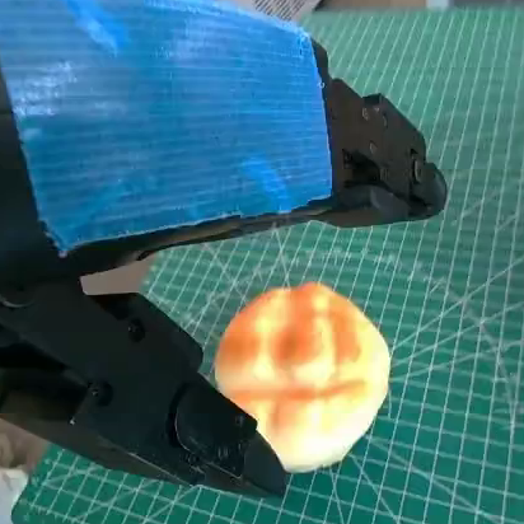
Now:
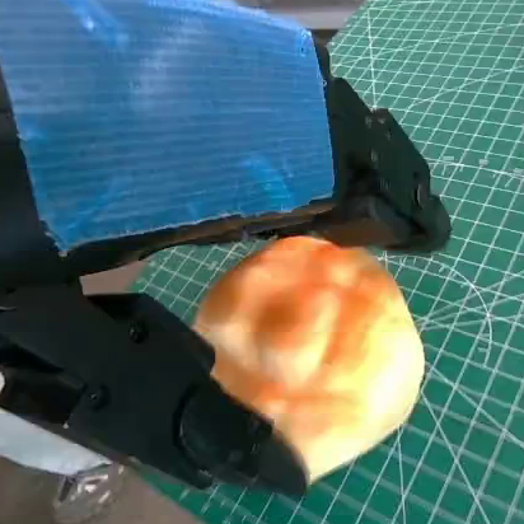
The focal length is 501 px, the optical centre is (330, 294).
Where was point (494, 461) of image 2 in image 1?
[406, 490]
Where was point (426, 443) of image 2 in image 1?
[355, 486]
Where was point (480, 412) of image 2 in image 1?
[391, 455]
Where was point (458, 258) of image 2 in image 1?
hidden
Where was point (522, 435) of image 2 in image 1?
[422, 467]
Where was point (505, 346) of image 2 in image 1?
[401, 400]
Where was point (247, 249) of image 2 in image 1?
hidden
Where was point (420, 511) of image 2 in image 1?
out of view
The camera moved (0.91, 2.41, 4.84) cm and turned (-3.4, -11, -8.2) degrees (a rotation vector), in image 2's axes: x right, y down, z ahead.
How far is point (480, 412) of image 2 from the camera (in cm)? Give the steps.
Same point in image 1: (391, 455)
Lens distortion: small
With the camera's turn undone = (391, 455) rotated by (3.4, 11, 8.2) degrees = (467, 442)
Disparity in y = 442 - 412 = 30 px
Pixels from centre = 442 - 294 = 148 px
Depth = (focal length × move down - pixels from centre × move ahead) / disparity = (501 × 2.41 - 148 × 4.84) / 30 = (1207.41 - 716.32) / 30 = 491.09 / 30 = 16.4 cm
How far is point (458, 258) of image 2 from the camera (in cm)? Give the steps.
Same point in image 1: hidden, so can't triangulate
Depth by eye ≈ 19.4 cm
